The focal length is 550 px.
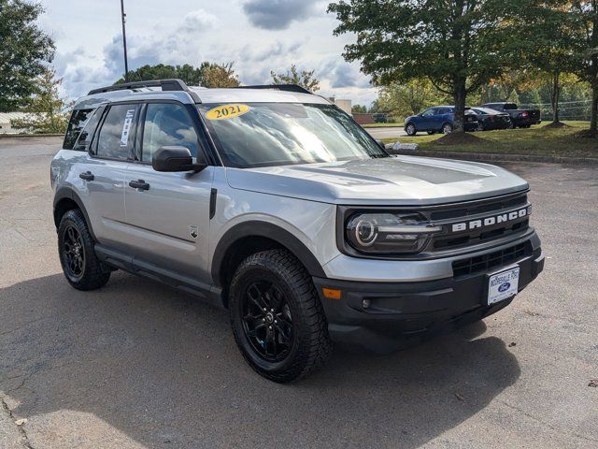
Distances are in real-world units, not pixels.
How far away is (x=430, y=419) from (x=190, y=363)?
5.41ft

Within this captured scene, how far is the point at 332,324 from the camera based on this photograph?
10.0 ft

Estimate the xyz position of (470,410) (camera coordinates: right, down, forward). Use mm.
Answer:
(961, 1039, 3088)

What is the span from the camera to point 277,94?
459 centimetres

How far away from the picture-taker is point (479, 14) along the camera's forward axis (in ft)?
54.6

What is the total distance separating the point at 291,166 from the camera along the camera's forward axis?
12.3 feet

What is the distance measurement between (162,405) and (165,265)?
1300 millimetres

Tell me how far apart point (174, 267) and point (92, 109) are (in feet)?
7.05

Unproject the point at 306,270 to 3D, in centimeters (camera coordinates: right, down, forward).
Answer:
(4, 27, 324)

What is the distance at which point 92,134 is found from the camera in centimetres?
522

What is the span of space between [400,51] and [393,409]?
16270 mm

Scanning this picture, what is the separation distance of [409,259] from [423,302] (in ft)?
0.78

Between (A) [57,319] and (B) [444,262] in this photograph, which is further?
(A) [57,319]

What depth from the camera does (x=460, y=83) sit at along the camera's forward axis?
18.8 meters

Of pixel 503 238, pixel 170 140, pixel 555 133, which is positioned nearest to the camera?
pixel 503 238

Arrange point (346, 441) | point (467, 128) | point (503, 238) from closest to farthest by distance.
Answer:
point (346, 441) → point (503, 238) → point (467, 128)

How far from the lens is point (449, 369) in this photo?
3.56 metres

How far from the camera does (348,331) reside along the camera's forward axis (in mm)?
2996

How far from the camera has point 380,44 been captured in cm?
1827

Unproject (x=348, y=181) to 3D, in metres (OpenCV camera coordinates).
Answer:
(0.29, -0.26, 3.25)

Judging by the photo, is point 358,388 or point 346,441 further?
point 358,388

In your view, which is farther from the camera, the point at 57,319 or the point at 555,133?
the point at 555,133

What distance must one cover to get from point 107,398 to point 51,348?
1003mm
